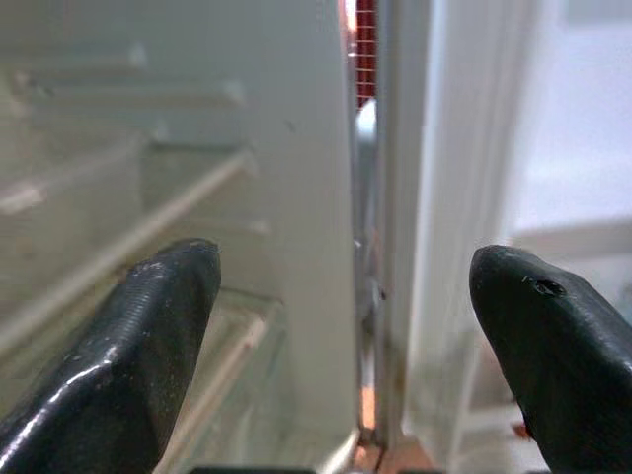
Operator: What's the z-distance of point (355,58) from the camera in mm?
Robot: The camera is 286 millimeters from point (355,58).
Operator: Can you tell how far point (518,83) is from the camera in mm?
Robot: Estimated at 224 millimeters.
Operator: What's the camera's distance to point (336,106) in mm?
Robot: Its depth is about 309 millimeters.
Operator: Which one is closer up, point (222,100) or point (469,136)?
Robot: Pretty sure it's point (469,136).
